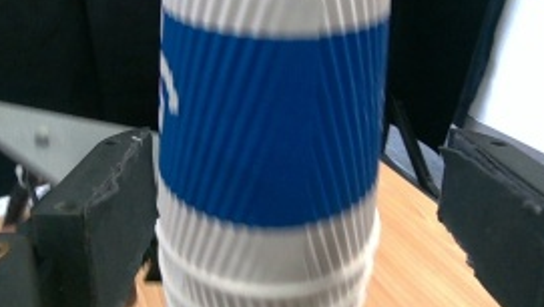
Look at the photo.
Q: Point (155, 289) closer than point (508, 67)?
A: Yes
Q: For this image, determine the depth of point (480, 85). Report lengths in centimeters.
A: 192 cm
Q: which is deeper point (41, 83) or point (414, 153)
A: Point (414, 153)
Q: How much distance lies between point (414, 153) and point (41, 83), point to point, in centimeters?
A: 120 cm
Q: Depth of point (113, 13) from the viewer, in centimeters?
A: 118 cm
Q: What distance separates point (79, 7) from the camera, in centimeters?
A: 113 cm
